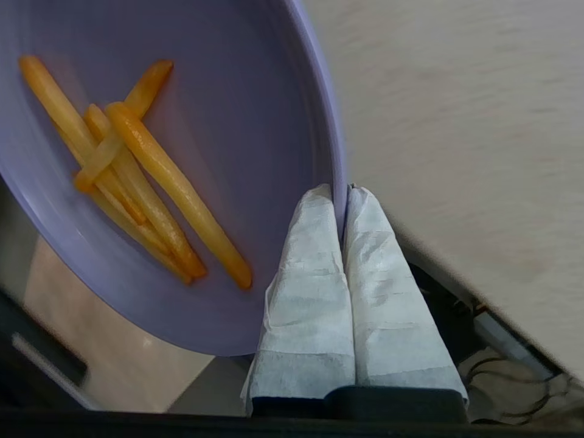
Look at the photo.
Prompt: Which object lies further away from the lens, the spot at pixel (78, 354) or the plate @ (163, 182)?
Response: The spot at pixel (78, 354)

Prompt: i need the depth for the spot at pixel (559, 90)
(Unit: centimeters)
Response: 18.7 centimeters

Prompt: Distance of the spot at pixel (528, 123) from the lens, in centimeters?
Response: 19.8 centimeters

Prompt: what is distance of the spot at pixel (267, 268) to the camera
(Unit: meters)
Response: 0.175 meters

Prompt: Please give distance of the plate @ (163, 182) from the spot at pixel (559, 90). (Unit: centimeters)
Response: 19.3 centimeters

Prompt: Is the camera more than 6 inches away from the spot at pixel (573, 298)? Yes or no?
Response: Yes

